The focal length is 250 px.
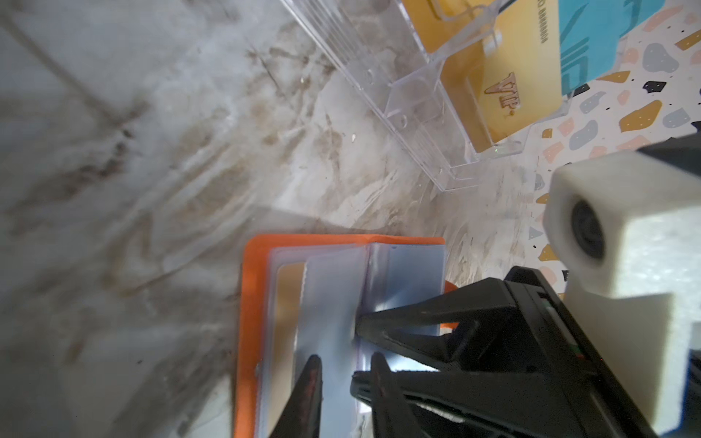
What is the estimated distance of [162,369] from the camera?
0.079 m

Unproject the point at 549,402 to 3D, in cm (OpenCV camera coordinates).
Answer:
(7.3, 5.7, 8.8)

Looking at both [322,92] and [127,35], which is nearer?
[127,35]

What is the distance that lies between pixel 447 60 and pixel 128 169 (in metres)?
0.146

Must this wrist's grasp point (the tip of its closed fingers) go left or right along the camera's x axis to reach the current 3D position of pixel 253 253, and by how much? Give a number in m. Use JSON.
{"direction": "left", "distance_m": 0.035}

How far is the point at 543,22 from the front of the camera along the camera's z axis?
0.121m

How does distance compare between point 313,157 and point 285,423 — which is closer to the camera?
point 285,423

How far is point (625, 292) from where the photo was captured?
0.067 m

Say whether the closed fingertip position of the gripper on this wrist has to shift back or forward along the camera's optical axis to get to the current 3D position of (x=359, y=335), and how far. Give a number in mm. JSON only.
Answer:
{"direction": "forward", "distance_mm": 45}

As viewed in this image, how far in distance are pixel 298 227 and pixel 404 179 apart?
0.090 m

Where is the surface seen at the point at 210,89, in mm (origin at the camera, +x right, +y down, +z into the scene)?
(-45, -43, 81)

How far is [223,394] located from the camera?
9.5cm

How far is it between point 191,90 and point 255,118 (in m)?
0.021

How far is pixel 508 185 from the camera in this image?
378 millimetres

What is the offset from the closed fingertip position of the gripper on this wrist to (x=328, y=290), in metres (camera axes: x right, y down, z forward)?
(-0.008, -0.024, 0.025)

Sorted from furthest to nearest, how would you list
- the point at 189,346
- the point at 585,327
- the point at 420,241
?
1. the point at 420,241
2. the point at 585,327
3. the point at 189,346

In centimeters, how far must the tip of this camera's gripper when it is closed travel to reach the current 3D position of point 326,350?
2.9

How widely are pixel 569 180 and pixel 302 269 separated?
9.8cm

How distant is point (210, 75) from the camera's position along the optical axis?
0.080m

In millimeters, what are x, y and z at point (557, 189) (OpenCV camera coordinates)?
(69, -13, 80)

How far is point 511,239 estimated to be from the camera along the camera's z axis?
434 millimetres

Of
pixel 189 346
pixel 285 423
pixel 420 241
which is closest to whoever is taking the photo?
pixel 285 423

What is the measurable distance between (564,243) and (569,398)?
0.053 m

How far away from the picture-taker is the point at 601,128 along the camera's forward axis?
1.739 feet

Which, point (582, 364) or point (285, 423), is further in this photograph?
point (582, 364)

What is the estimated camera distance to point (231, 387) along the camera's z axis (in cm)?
9.6

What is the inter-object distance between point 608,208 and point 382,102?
4.41 inches
